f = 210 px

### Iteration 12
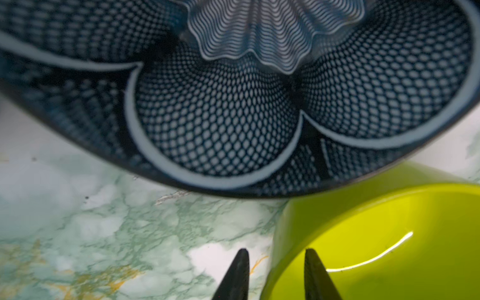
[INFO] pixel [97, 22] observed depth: 5 centimetres

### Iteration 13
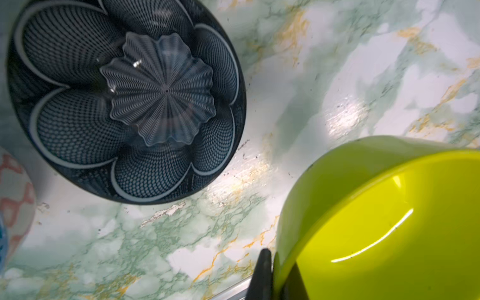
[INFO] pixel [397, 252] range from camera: 12 centimetres
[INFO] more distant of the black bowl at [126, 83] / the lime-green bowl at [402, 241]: The black bowl

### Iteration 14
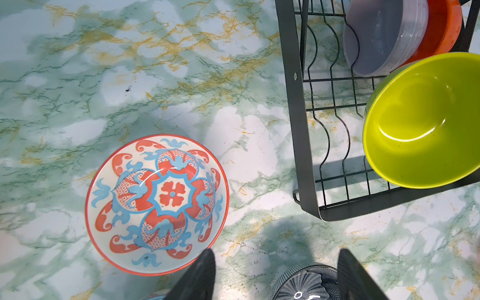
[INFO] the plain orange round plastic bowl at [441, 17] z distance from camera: 22 centimetres
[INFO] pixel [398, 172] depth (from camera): 18 centimetres
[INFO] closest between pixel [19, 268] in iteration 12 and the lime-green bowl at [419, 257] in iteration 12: The lime-green bowl at [419, 257] in iteration 12

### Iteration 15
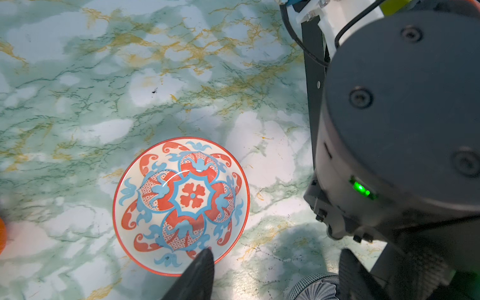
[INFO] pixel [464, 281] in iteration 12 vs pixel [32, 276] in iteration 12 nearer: Pixel [464, 281] in iteration 12

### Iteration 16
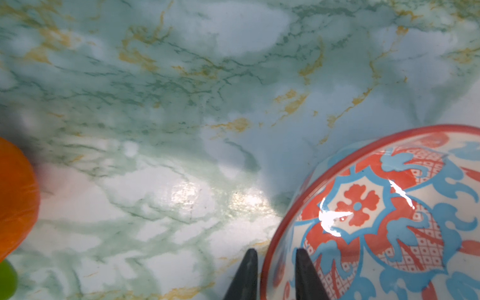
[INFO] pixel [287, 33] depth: 10 centimetres

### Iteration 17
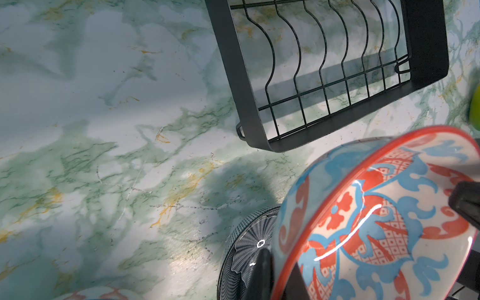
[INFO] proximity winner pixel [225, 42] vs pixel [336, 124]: Pixel [225, 42]
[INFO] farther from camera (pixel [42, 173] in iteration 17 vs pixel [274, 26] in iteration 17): Pixel [274, 26] in iteration 17
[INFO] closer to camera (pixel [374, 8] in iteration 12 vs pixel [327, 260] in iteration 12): Pixel [374, 8] in iteration 12
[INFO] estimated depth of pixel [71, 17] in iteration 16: 11 centimetres
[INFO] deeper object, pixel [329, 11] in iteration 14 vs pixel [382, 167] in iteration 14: Pixel [329, 11] in iteration 14
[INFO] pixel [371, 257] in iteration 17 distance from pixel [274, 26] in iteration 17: 23 centimetres
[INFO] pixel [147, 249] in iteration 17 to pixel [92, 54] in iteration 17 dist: 16 centimetres
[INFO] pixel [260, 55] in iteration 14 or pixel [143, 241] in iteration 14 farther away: Pixel [260, 55] in iteration 14
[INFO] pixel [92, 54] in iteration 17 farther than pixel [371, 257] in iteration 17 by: 6 centimetres
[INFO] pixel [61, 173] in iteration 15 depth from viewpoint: 26 centimetres
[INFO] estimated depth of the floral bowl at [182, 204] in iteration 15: 27 centimetres
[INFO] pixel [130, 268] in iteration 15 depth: 27 centimetres
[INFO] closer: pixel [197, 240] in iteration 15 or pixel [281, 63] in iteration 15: Pixel [197, 240] in iteration 15
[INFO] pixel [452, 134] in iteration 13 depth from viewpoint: 18 centimetres
